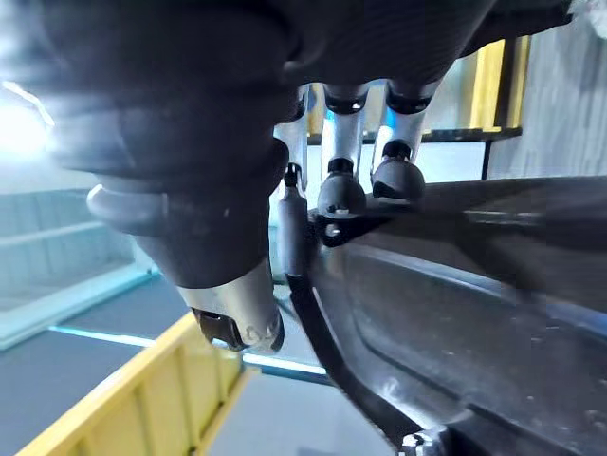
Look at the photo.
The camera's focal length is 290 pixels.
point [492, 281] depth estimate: 3.5 inches
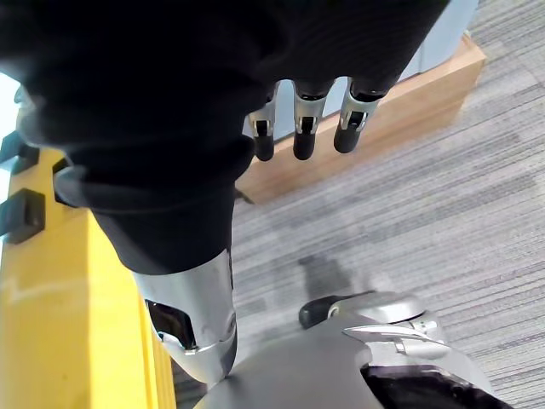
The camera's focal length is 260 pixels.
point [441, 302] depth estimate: 19.8 inches
